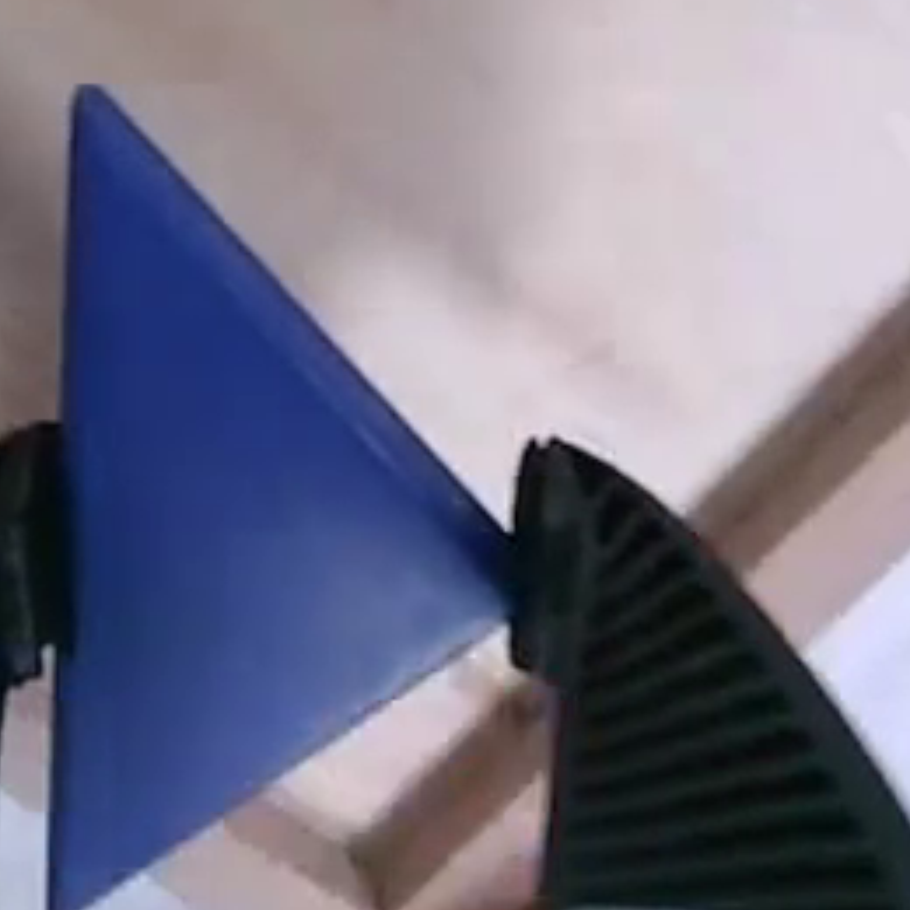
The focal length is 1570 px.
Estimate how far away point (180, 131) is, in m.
0.140
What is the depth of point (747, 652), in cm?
10.4
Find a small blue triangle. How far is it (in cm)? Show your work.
Location: (281, 554)
Endpoints: (70, 503), (489, 515)
Span in pixels = sqrt((489 - 70)**2 + (515 - 503)**2) = 419 px
Actual span ~ 3.3 cm
Depth = focal length * actual span / span in pixels = 1570 * 3.3 / 419 = 12.4 cm
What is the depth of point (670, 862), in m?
0.089
